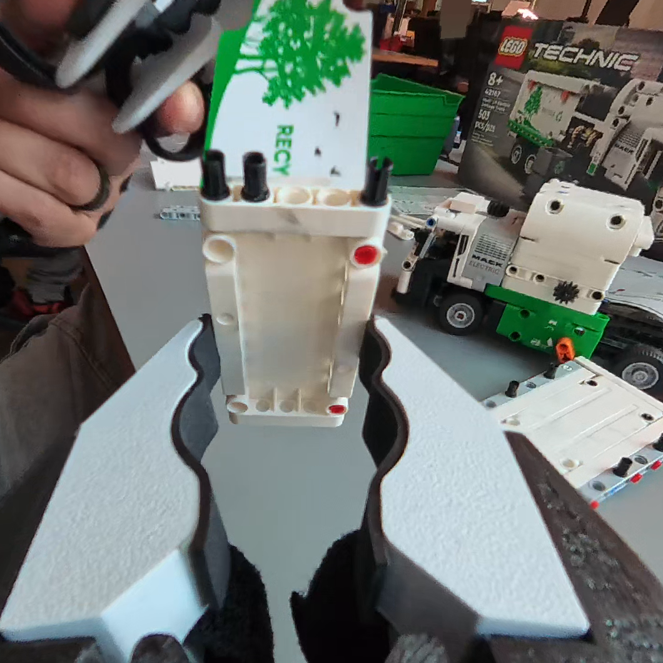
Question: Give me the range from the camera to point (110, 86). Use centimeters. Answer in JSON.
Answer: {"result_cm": 19.8}

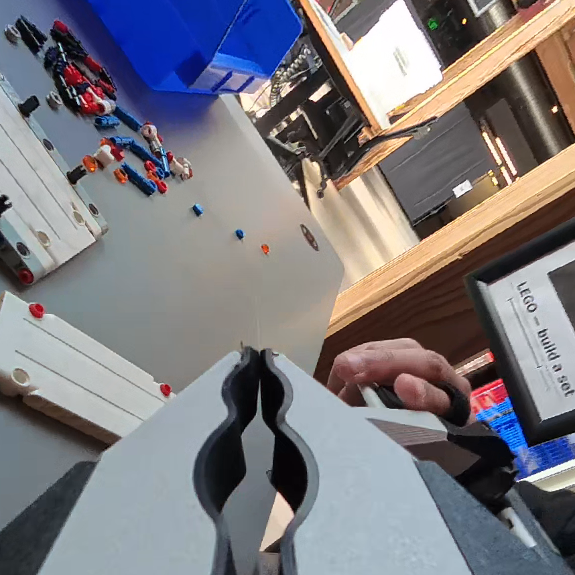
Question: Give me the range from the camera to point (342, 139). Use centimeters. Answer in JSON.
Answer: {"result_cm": 348.7}

